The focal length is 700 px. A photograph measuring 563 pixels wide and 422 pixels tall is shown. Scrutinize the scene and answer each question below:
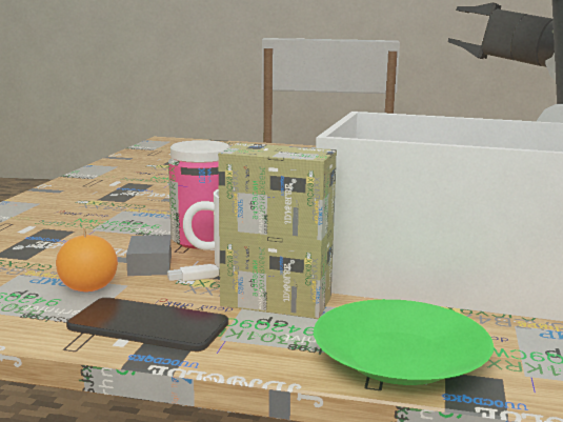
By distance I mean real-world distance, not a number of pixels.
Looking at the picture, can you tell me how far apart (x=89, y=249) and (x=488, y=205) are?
1.344 feet

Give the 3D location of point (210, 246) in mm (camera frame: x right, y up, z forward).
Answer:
(-85, -43, 842)

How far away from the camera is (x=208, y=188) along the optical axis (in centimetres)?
87.1

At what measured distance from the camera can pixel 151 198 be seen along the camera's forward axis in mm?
1129

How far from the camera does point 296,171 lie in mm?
663

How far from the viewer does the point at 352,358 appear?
61.1 centimetres

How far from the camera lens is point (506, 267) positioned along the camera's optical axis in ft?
2.309

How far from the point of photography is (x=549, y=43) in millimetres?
1050

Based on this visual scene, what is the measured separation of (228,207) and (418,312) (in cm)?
21.1

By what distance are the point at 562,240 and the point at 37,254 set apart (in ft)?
1.993

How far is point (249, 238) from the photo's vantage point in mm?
696

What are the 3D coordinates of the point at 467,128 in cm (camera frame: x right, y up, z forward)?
(23.0, 10.1, 86.5)

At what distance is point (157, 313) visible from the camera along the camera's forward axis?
689mm

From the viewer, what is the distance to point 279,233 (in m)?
0.685

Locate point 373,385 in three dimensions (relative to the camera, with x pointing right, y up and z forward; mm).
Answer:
(76, -144, 577)
